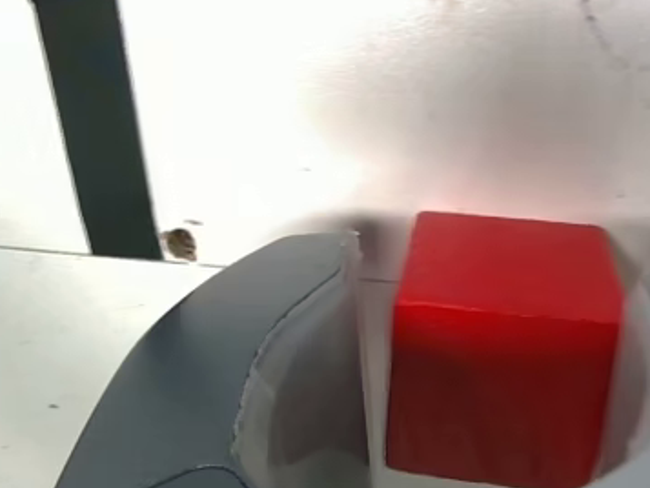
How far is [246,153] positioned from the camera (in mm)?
160

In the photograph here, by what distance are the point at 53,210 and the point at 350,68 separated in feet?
0.27

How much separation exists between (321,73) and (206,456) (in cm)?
9.2

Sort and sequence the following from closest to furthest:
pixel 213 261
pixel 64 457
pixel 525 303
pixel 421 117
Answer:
1. pixel 525 303
2. pixel 421 117
3. pixel 213 261
4. pixel 64 457

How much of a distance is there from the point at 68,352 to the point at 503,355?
0.13m

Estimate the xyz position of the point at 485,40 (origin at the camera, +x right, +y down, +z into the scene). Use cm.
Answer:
(3.1, -3.9, 13.8)

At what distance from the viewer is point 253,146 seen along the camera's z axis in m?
0.16

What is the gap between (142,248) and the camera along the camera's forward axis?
0.580ft

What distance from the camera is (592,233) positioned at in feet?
0.47

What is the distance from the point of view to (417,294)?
0.12 meters

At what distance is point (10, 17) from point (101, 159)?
3.4 cm

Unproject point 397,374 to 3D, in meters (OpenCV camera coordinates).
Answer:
(0.013, 0.023, 0.126)

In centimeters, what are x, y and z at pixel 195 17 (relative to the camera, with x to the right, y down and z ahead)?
(-2.6, -4.6, 14.9)

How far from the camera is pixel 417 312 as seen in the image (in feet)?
0.39

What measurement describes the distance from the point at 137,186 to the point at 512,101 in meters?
0.09

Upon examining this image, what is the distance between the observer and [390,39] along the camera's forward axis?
0.467 feet

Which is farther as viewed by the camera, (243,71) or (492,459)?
(243,71)

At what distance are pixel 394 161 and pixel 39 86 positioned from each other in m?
0.08

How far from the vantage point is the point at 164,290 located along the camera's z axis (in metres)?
0.18

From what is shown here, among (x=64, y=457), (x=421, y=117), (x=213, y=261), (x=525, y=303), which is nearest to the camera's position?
(x=525, y=303)

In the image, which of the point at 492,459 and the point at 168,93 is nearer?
the point at 492,459

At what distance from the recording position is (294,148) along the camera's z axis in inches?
6.16

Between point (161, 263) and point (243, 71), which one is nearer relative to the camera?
point (243, 71)
